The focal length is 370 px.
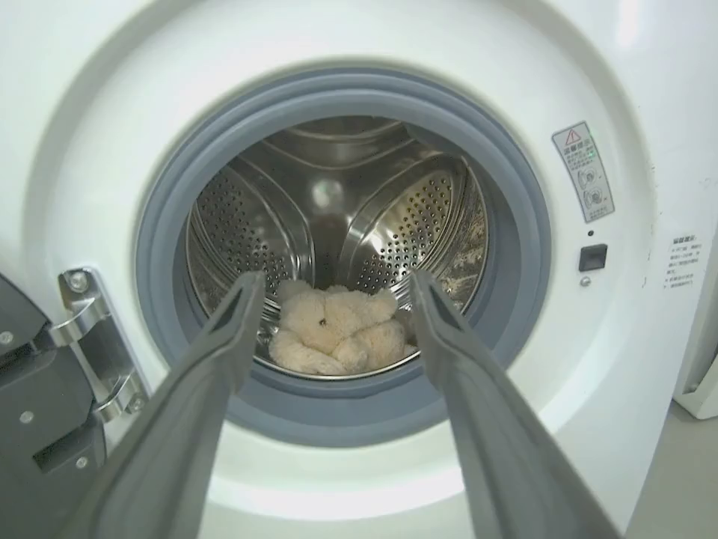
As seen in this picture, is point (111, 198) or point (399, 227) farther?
point (399, 227)

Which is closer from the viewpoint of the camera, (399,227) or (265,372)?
(265,372)

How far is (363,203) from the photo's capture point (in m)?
0.66

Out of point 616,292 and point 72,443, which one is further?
point 616,292

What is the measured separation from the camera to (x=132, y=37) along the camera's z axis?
208 mm

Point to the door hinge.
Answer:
[92,336]

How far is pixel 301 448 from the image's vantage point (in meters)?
0.37

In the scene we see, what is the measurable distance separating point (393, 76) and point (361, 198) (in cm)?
41.6

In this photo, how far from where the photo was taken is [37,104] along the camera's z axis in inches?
8.24

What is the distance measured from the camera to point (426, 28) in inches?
9.18

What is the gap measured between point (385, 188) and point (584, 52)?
1.410 feet

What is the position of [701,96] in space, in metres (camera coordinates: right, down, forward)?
(0.241, -0.122, 0.252)

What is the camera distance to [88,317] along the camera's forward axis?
267 millimetres

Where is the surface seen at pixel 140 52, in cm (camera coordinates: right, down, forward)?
(-13.7, -13.7, 21.6)

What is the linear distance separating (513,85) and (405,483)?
39.2cm

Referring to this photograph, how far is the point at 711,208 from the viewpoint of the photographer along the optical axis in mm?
290

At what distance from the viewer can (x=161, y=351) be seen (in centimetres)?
30.5
